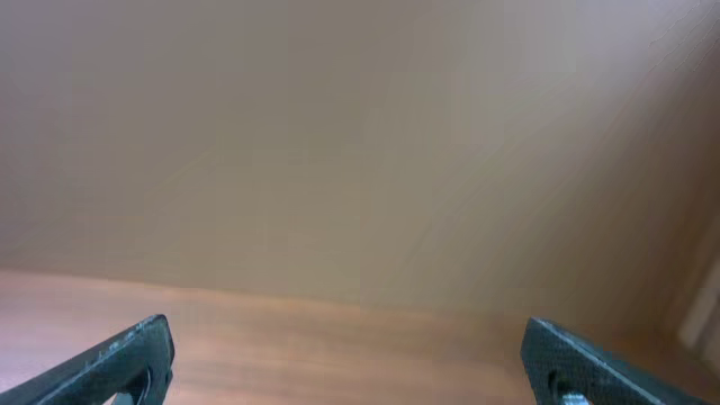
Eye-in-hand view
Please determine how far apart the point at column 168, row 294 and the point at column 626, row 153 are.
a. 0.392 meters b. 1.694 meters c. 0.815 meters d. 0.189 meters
c
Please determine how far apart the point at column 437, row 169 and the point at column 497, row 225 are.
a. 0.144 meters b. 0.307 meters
a
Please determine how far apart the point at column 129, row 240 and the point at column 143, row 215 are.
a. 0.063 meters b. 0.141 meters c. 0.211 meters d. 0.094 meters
a
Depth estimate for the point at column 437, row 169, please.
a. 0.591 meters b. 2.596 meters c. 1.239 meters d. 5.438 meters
a
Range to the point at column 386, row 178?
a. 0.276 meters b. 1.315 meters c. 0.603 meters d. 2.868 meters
c
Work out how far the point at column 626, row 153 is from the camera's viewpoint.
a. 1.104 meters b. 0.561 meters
b
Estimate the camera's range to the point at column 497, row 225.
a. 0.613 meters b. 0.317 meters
a
